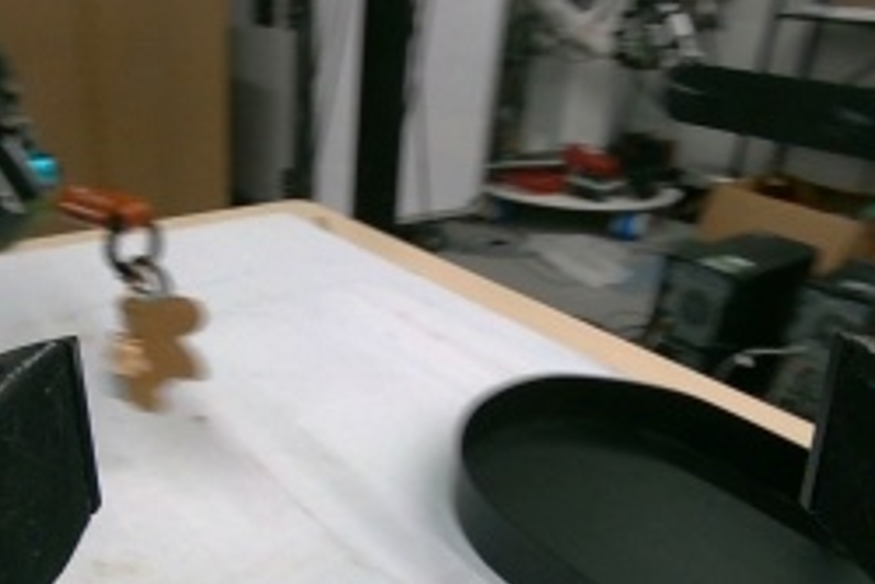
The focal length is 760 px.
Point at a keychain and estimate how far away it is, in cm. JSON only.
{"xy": [152, 361], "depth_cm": 32.2}
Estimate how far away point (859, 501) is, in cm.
8.7
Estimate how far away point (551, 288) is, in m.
2.40
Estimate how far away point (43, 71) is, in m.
1.70
